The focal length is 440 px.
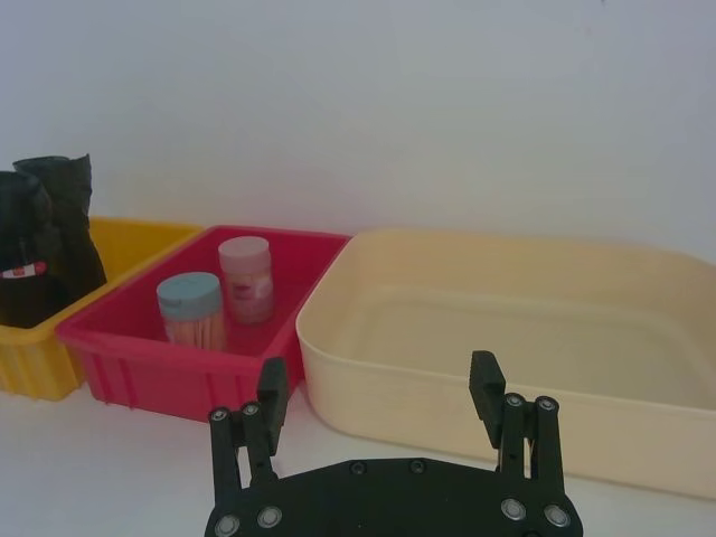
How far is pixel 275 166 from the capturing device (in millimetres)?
540

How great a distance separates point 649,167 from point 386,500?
481 millimetres

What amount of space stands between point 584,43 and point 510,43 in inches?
2.69

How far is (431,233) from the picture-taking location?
0.50 metres

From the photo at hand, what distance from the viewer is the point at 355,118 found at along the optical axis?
495mm

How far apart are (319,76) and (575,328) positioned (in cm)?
38.4

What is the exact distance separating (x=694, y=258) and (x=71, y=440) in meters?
0.57

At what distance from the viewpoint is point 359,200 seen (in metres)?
0.53

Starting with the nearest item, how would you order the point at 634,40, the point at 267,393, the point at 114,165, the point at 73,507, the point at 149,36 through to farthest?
1. the point at 267,393
2. the point at 73,507
3. the point at 634,40
4. the point at 149,36
5. the point at 114,165

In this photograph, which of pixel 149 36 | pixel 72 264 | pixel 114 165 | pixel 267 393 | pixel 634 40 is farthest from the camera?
pixel 114 165

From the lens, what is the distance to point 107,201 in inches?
24.35

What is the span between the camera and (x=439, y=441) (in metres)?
0.30

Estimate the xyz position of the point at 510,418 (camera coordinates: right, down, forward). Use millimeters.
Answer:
(49, 48, 141)

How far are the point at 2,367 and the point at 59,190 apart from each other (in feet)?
0.58

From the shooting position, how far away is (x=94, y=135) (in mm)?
581

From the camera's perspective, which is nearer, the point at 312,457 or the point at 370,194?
the point at 312,457

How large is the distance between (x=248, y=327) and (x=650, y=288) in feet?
1.38

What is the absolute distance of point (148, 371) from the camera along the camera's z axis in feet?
1.06

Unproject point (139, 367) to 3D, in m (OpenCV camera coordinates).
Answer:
(-0.161, 0.073, 0.323)

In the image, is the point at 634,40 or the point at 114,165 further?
the point at 114,165

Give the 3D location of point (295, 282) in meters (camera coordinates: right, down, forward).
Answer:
(-0.074, 0.018, 0.526)

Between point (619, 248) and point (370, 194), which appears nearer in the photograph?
point (619, 248)

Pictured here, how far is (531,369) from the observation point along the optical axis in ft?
1.29
